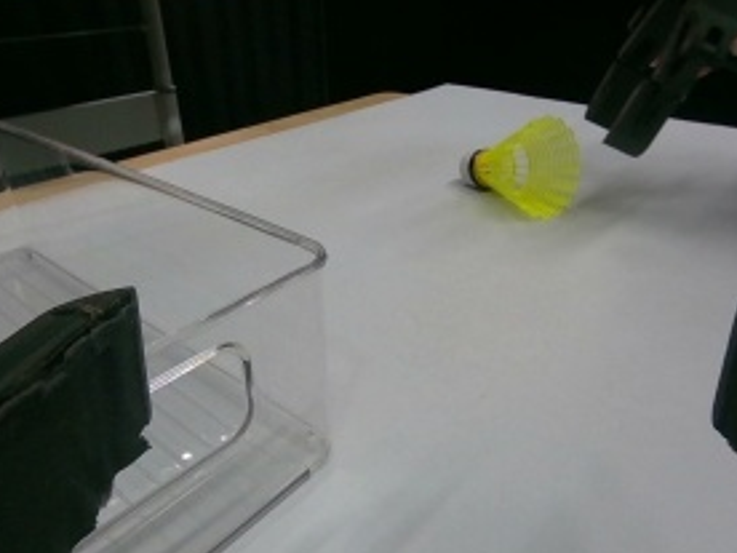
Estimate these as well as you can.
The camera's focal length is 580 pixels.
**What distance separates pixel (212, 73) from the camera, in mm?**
about 1997 millimeters

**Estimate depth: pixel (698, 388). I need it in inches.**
about 9.2 inches

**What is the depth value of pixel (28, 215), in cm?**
about 32.1 centimeters

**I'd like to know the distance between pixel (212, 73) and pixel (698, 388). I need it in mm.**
about 2024 millimeters

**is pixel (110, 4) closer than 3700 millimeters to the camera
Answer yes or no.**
yes

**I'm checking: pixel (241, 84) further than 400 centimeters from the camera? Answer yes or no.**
no

